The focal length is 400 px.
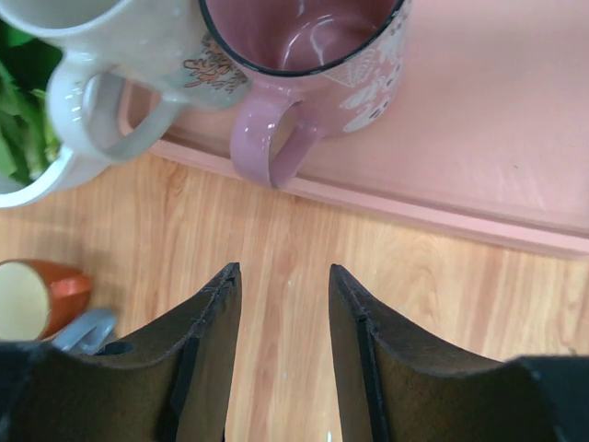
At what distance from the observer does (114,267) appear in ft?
1.068

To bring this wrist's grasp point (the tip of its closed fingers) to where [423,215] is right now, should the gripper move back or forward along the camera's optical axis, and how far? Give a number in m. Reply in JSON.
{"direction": "forward", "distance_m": 0.086}

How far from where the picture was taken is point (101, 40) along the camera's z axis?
0.517 feet

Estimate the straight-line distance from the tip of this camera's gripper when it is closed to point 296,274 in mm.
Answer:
143

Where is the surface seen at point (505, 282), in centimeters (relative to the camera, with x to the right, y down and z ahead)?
(13.8, 4.0, 26.0)

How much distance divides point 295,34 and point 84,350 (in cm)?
27.1

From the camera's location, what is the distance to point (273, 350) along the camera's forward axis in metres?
0.295

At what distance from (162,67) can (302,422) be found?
9.97 inches

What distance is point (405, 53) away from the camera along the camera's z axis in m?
0.260

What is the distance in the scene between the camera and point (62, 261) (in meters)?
0.337

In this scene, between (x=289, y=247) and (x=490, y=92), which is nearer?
(x=490, y=92)

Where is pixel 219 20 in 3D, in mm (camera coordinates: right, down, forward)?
(-32, -86, 170)

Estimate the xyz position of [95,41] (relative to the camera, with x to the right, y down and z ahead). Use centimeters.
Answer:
(-8.0, -7.2, 15.7)

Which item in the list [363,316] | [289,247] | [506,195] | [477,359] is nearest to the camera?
[477,359]

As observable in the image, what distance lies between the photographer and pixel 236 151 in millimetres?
173

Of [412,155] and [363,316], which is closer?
[363,316]

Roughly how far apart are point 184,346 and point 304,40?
246 millimetres

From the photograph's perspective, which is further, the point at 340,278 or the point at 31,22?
the point at 31,22

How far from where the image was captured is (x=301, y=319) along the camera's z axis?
11.43 inches

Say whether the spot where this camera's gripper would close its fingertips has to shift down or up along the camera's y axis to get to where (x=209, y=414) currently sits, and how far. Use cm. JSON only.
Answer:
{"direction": "down", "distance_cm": 2.3}

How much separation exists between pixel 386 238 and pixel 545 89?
13.2cm

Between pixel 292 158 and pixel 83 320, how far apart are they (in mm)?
190

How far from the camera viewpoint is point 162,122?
0.756 ft

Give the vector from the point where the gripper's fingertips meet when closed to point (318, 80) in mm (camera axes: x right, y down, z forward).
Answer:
(13, -74, 8)

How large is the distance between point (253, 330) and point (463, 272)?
15.5 cm

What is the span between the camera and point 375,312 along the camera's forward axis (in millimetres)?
98

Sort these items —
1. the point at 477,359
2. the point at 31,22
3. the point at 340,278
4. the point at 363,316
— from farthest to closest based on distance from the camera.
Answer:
the point at 31,22 → the point at 340,278 → the point at 363,316 → the point at 477,359
